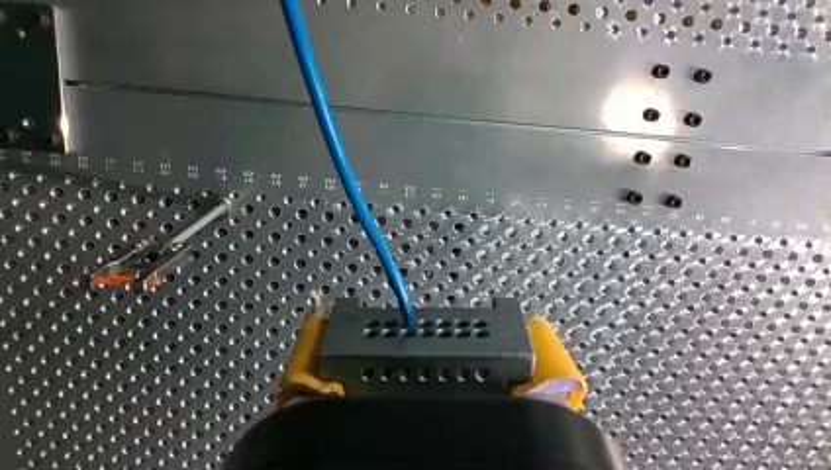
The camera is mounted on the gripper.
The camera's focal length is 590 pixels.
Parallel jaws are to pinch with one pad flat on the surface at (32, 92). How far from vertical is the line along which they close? Around 1°
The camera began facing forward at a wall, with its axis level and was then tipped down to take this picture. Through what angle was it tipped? Around 74°
